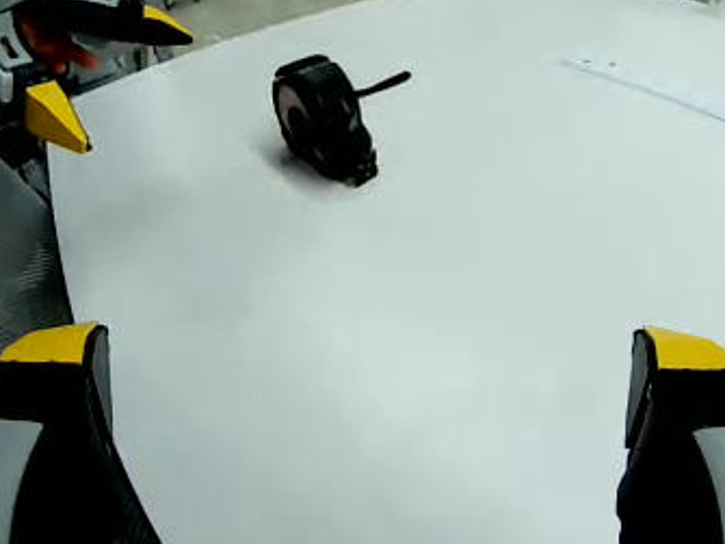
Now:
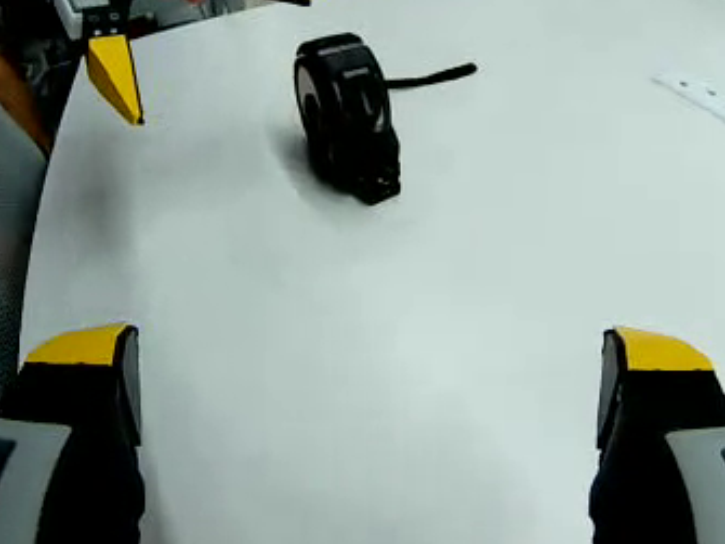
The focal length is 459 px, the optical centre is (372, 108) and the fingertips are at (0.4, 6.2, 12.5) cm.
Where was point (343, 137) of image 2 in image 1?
[325, 139]
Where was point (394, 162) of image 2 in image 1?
[370, 151]
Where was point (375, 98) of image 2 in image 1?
[350, 103]
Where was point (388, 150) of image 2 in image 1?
[363, 142]
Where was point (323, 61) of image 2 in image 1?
[304, 78]
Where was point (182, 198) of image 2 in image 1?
[191, 207]
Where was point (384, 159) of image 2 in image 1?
[361, 149]
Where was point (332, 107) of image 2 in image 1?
[317, 113]
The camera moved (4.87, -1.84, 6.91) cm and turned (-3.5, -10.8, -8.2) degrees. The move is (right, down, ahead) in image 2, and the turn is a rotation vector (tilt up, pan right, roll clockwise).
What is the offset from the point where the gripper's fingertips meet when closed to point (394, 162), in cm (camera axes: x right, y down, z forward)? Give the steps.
In image 1: (370, 151)
Lens distortion: small
Corrected for the turn = (370, 151) rotated by (3.5, 10.8, 8.2) degrees = (453, 129)
Shift in x = 453 - 394 = 59 px
Pixels from centre = 453 - 372 = 81 px
Depth = (focal length * move right - pixels from centre * move ahead) / shift = (459 * 4.87 - 81 * 6.91) / 59 = (2235.33 - 559.71) / 59 = 1675.62 / 59 = 28.4 cm
Right of the camera = (x - centre x) * depth / focal length = (394 - 372) * 28.4 / 459 = 1.4 cm
Down from the camera = (y - centre y) * depth / focal length = (162 - 108) * 28.4 / 459 = 3.3 cm
Offset = (right, down, depth) - fingertips = (1.4, 3.3, 28.4) - (0.4, 6.2, 12.5) = (1.0, -2.9, 15.9) cm
Would closing now pinch that exact spot? no
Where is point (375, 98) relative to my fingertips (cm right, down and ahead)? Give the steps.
In image 1: (350, 103)
Lens distortion: small
Corrected for the turn = (350, 103) rotated by (3.5, 10.8, 8.2) degrees = (440, 78)
Shift in x = 440 - 375 = 65 px
Pixels from centre = 440 - 372 = 68 px
Depth = (focal length * move right - pixels from centre * move ahead) / shift = (459 * 4.87 - 68 * 6.91) / 65 = (2235.33 - 469.88) / 65 = 1765.45 / 65 = 27.2 cm
Right of the camera = (x - centre x) * depth / focal length = (375 - 372) * 27.2 / 459 = 0.2 cm
Down from the camera = (y - centre y) * depth / focal length = (98 - 108) * 27.2 / 459 = -0.6 cm
Offset = (right, down, depth) - fingertips = (0.2, -0.6, 27.2) - (0.4, 6.2, 12.5) = (-0.2, -6.8, 14.7) cm
Would closing now pinch that exact spot? no
